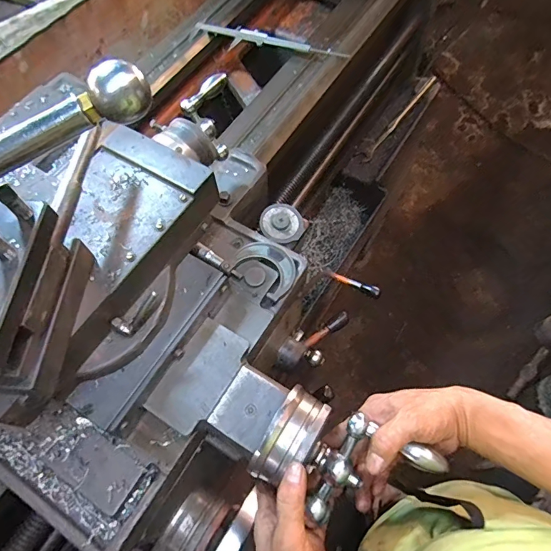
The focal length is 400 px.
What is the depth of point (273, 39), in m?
0.726
